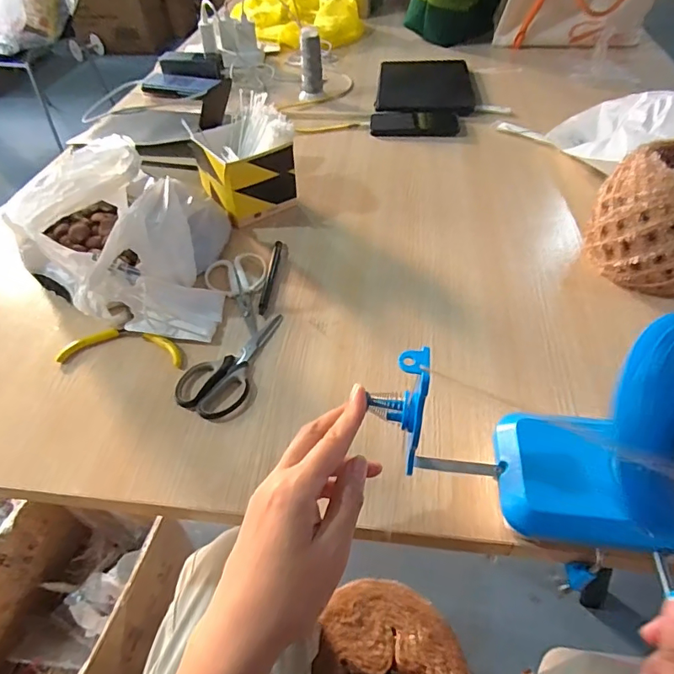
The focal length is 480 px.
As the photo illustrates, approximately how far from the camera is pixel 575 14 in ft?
3.583

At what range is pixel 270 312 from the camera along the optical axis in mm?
563

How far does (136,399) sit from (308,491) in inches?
10.70

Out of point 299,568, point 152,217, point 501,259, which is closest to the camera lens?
point 299,568

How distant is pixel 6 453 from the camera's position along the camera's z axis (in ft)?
1.448

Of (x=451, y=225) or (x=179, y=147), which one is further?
(x=179, y=147)

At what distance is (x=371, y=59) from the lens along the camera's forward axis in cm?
115.0

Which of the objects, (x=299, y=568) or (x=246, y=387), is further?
(x=246, y=387)

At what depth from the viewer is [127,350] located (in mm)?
526

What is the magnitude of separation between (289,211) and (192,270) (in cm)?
19.2

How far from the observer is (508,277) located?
60.7cm

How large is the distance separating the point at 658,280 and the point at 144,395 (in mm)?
573

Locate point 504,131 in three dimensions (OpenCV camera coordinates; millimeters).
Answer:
(300, -368, 864)

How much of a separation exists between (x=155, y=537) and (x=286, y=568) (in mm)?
629

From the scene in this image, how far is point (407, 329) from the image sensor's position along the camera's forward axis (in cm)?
53.9

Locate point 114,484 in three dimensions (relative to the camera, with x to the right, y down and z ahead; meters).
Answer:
(-0.197, 0.131, 0.425)

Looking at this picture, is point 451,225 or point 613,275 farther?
point 451,225

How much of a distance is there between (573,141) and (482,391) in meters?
0.552

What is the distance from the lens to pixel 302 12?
141.9cm

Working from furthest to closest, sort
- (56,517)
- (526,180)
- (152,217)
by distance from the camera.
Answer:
(56,517) → (526,180) → (152,217)

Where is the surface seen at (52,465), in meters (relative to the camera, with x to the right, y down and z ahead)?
(-0.256, 0.116, 0.434)

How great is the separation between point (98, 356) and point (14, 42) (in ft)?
7.928

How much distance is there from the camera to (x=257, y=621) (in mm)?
258
